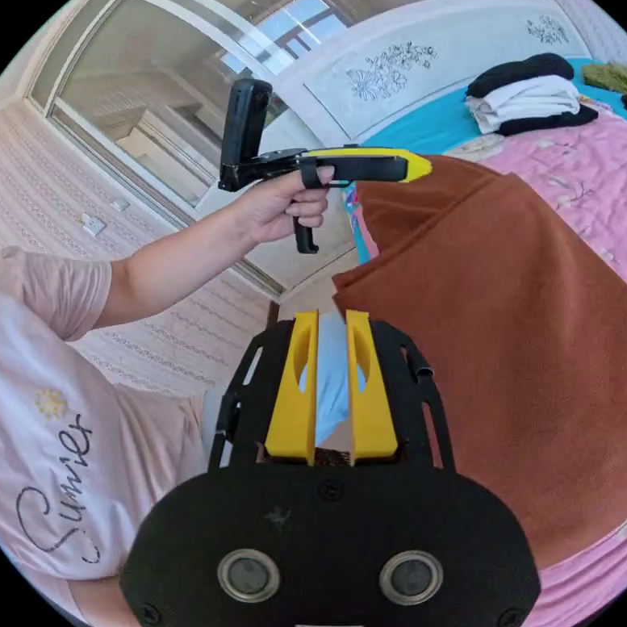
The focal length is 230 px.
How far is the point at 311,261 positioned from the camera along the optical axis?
4.926 ft

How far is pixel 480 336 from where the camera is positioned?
191 mm

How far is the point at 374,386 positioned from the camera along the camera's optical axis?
7.6 cm

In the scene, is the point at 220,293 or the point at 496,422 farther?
the point at 220,293

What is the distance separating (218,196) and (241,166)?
1172 millimetres

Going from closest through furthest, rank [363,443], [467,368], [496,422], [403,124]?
[363,443] → [496,422] → [467,368] → [403,124]

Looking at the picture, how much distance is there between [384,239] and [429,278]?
135 millimetres

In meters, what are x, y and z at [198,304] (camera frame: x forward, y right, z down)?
(1.185, -0.649, -0.049)

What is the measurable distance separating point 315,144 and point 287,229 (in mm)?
976

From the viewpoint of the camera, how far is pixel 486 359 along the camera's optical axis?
180mm

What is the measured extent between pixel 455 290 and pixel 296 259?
1.339 meters

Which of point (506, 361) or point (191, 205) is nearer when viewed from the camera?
point (506, 361)

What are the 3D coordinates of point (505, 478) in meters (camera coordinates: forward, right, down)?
(0.121, 0.169, 0.151)

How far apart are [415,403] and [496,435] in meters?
0.176

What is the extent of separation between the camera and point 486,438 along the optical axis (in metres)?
0.152

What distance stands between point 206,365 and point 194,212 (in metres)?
0.882

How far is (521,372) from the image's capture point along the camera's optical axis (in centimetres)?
15.1

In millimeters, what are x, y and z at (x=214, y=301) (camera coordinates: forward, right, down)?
(1281, -593, -72)

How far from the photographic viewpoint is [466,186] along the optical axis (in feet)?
0.914

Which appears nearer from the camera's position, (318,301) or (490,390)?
(490,390)

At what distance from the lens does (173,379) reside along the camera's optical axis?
918 millimetres

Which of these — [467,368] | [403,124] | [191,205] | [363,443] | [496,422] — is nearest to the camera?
[363,443]

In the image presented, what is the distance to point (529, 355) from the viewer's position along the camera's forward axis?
0.150 meters
